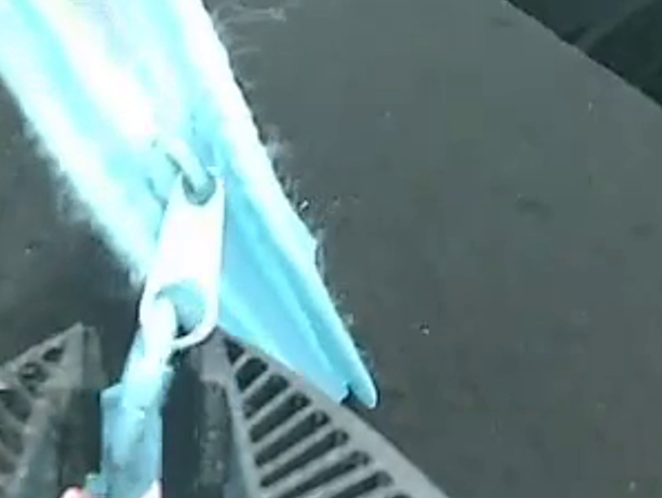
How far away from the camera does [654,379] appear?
0.372 meters

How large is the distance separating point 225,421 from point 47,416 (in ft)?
0.068

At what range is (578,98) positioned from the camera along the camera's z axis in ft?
1.512

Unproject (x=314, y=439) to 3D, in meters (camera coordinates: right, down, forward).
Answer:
(-0.002, 0.021, 0.112)

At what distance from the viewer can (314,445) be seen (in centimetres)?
11.1

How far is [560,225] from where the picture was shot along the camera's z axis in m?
0.403

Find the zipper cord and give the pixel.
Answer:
[129,427]

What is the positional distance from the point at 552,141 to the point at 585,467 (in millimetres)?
149

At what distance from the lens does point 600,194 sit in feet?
1.388

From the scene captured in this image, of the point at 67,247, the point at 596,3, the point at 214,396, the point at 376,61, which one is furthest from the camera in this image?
the point at 596,3

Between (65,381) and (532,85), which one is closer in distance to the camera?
(65,381)

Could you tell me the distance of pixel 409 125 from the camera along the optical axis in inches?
16.07

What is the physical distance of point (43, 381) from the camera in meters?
0.122

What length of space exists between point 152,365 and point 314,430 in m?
0.028

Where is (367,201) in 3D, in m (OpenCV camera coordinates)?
(0.013, -0.018, 0.373)

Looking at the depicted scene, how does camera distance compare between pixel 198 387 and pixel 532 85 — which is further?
pixel 532 85

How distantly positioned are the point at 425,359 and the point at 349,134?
0.099 m

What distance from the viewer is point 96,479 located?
0.132 m
